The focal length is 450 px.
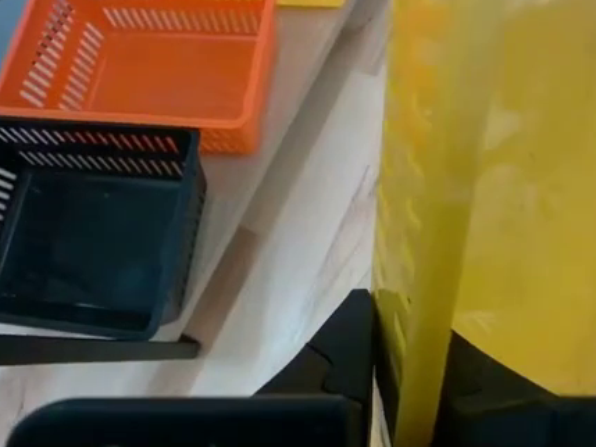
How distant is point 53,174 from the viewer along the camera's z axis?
1.023ft

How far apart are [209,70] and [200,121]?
9.8cm

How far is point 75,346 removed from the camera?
7.28 inches

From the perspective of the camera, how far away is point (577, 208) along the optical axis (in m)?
0.18

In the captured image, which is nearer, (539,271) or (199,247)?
(539,271)

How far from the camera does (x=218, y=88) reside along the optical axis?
12.41 inches

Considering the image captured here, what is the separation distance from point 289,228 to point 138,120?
0.403ft

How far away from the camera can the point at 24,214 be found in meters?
0.31

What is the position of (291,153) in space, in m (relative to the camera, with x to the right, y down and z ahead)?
(-0.005, -0.052, 0.338)

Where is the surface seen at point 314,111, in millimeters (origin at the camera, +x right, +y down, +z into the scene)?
(13, -85, 345)

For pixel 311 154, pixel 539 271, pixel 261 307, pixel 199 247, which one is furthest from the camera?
pixel 311 154

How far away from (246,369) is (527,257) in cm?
18.9

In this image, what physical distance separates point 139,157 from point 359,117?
0.16 metres

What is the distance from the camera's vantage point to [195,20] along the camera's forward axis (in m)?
0.32

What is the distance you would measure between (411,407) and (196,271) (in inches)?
8.84

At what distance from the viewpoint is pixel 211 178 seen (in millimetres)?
288

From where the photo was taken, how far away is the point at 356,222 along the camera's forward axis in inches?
12.32

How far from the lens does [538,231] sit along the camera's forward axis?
0.18 meters

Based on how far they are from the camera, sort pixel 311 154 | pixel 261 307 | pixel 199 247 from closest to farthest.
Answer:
1. pixel 199 247
2. pixel 261 307
3. pixel 311 154

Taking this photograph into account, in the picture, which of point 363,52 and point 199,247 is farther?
point 363,52

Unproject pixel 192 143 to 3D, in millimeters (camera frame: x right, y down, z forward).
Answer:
(-54, -41, 239)

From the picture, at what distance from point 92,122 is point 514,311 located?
0.776ft
